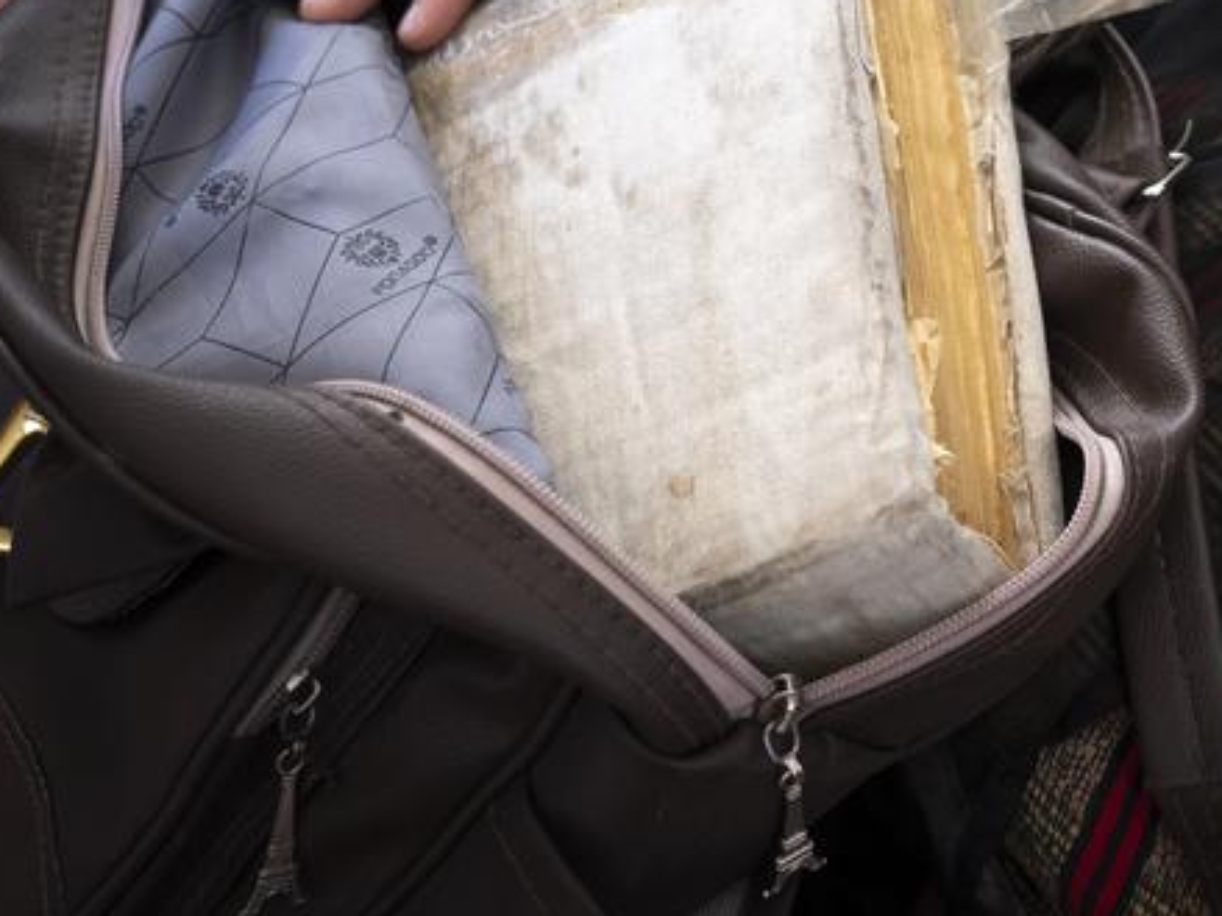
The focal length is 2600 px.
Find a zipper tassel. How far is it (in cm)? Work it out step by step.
Position in the image: (288, 803)
Edges: (254, 914), (307, 672)
Size in pixels = sqrt((307 - 254)^2 + (914 - 672)^2) = 248 px
Real size: about 6.5 cm
Depth = focal length * real size / size in pixels = 2600 * 6.5 / 248 = 68.1 cm
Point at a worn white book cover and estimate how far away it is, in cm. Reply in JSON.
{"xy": [772, 249], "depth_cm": 70.6}
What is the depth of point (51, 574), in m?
0.706
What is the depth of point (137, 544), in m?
0.698
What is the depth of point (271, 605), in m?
0.686
